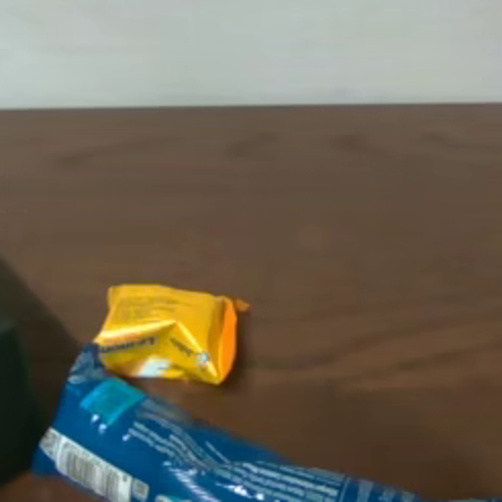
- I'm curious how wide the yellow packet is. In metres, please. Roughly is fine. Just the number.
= 0.04
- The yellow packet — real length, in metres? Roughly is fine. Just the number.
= 0.06
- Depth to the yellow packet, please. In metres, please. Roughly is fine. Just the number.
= 0.31
